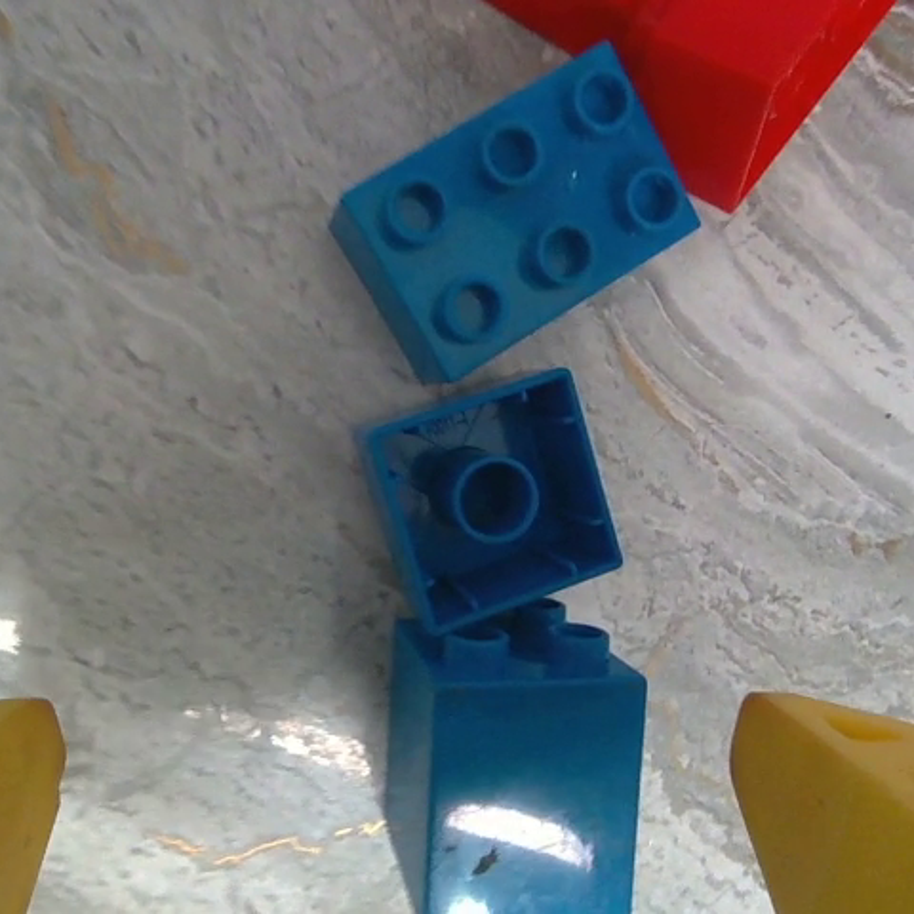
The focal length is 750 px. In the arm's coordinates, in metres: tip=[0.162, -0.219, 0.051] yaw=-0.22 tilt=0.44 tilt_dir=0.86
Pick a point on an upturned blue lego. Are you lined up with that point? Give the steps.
Upturned blue lego: pixel (492, 499)
Spot straight below the gripper: (345, 644)
Offset right in the image ≈ 0.021 m
Offset up in the image ≈ 0.027 m
Image right, in the arm's axes = (cos(yaw), sin(yaw)) = (cos(-0.22), sin(-0.22)) = (0.976, -0.218)
Image up, in the arm's axes = (-sin(yaw), cos(yaw)) = (0.218, 0.976)
Move = offset right × image right + offset up × image up = 0.021 × (0.976, -0.218) + 0.027 × (0.218, 0.976) = (0.026, 0.022) m
Target = tip + move = (0.162, -0.219) + (0.026, 0.022) = (0.188, -0.197) m
Length of the move = √(0.026² + 0.022²) = 0.034 m
Lined up (within 0.02 m)? 0.034 ≥ 0.02, so no
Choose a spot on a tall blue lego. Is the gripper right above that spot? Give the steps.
Tall blue lego: pixel (516, 762)
Spot straight below the gripper: (345, 644)
Offset right in the image ≈ 0.019 m
Offset up in the image ≈ -0.009 m
Image right, in the arm's axes = (cos(yaw), sin(yaw)) = (cos(-0.22), sin(-0.22)) = (0.976, -0.218)
Image up, in the arm's axes = (-sin(yaw), cos(yaw)) = (0.218, 0.976)
Move = offset right × image right + offset up × image up = 0.019 × (0.976, -0.218) + (-0.009) × (0.218, 0.976) = (0.017, -0.013) m
Target = tip + move = (0.162, -0.219) + (0.017, -0.013) = (0.179, -0.232) m
Length of the move = √(0.017² + (-0.013)²) = 0.021 m
Lined up (within 0.02 m)? 0.021 ≥ 0.02, so no
